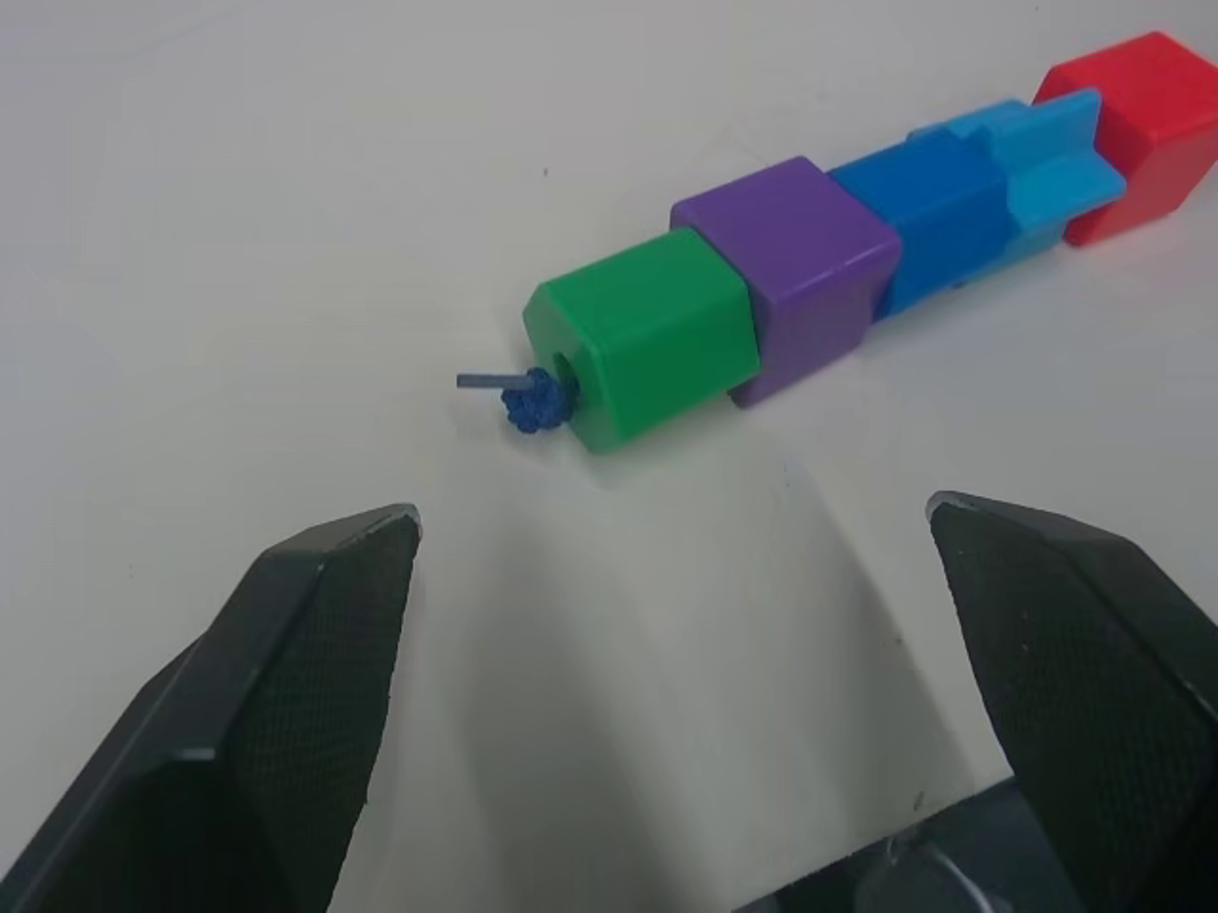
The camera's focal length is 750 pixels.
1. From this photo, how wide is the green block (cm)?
roughly 3.5 cm
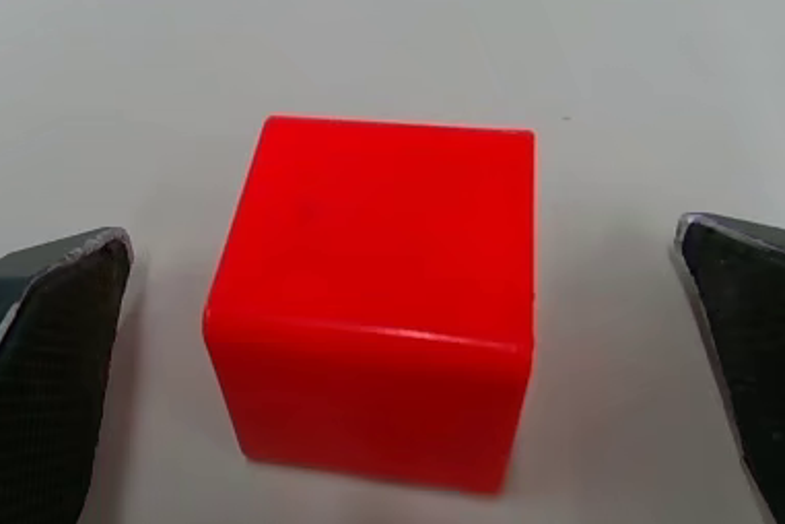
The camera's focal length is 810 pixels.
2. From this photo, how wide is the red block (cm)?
roughly 3.1 cm
